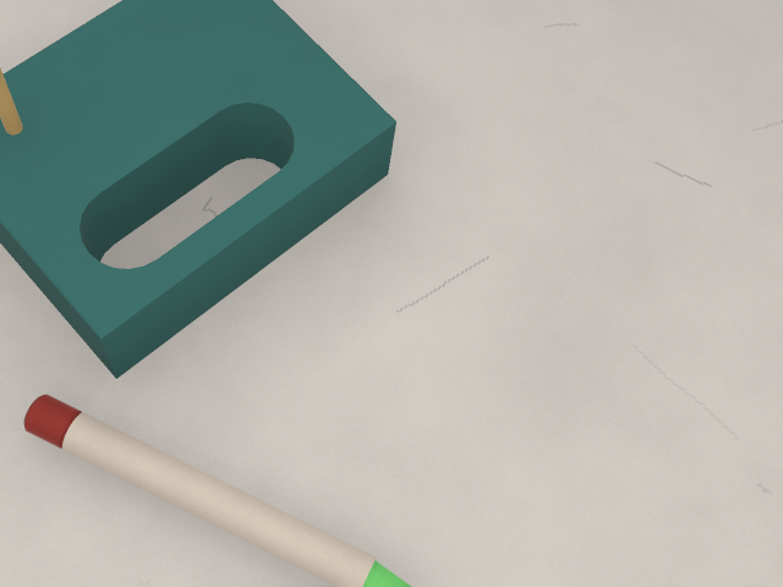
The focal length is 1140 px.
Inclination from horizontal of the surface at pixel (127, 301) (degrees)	0 deg
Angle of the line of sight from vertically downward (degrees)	24 deg
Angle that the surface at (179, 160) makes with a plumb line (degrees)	0 deg
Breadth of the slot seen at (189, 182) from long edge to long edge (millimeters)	25 millimeters
